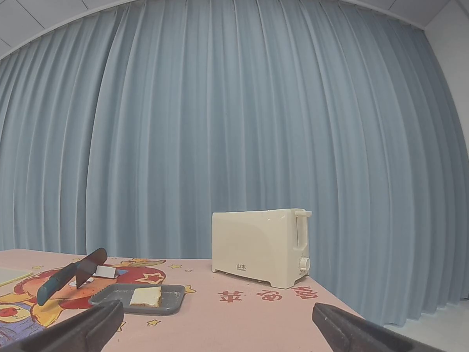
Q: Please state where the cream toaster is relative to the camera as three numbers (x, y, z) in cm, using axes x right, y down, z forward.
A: (8.9, 8.7, 42.2)
